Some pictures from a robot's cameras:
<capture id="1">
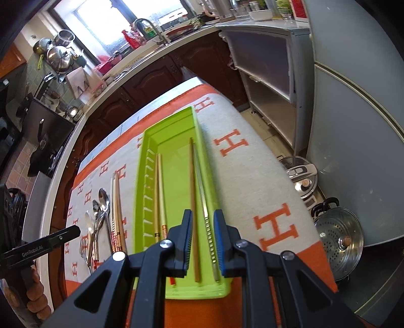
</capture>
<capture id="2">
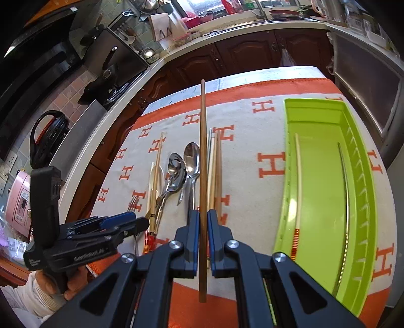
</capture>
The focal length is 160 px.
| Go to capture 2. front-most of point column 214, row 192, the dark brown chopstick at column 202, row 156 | the dark brown chopstick at column 202, row 156 |
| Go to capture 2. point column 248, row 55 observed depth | 68.7 cm |
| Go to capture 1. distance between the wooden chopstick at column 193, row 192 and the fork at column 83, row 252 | 36.0 cm |
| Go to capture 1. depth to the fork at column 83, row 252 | 27.9 cm |
